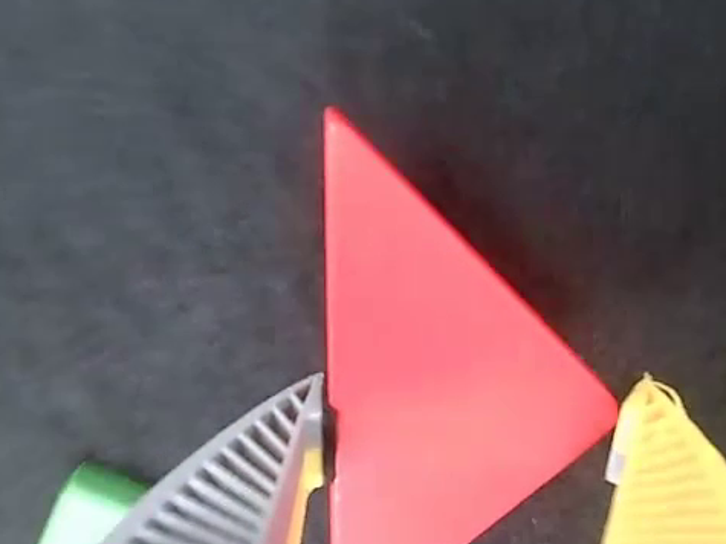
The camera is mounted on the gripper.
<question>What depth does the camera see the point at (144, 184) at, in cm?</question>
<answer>12.0</answer>
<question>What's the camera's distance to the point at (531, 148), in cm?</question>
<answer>11.6</answer>
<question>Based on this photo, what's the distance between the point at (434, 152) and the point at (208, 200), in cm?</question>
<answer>4.0</answer>
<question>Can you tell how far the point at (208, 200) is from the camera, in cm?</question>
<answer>12.1</answer>
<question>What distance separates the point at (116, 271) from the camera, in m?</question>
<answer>0.128</answer>
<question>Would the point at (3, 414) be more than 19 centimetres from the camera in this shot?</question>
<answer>No</answer>
